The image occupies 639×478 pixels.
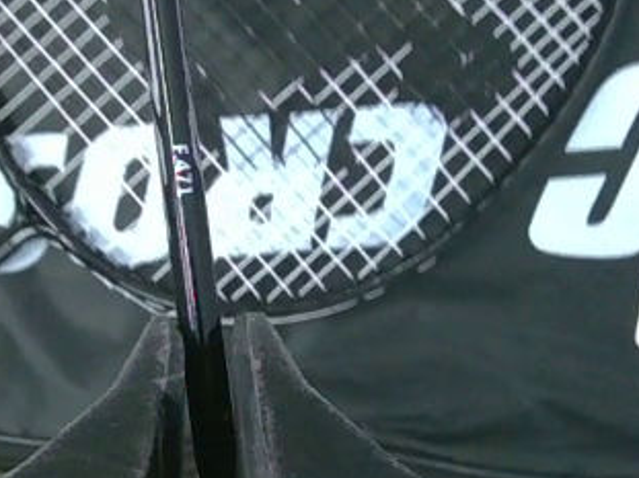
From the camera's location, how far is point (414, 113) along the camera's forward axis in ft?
1.024

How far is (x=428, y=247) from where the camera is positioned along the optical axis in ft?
1.035

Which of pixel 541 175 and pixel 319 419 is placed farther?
pixel 541 175

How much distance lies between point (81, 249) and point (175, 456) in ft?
0.753

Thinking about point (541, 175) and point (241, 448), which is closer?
point (241, 448)

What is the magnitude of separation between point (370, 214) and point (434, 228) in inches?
0.90

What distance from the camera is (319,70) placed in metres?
0.309

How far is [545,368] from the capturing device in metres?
0.320

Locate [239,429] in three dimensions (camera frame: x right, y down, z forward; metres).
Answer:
(-0.009, 0.020, 0.094)

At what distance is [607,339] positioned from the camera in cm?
32.2

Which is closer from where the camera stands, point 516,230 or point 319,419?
point 319,419

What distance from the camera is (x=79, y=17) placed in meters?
0.306

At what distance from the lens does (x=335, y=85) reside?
0.310 m

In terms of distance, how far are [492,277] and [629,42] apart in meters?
0.094

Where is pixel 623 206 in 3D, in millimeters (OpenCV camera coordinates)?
(105, -11, 324)

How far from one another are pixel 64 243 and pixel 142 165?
0.127ft

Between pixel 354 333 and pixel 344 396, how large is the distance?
22mm

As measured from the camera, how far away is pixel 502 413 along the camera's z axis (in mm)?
318

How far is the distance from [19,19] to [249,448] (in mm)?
257

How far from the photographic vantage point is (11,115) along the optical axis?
0.305 m

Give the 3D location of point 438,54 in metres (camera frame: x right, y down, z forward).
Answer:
(0.040, -0.063, 0.311)
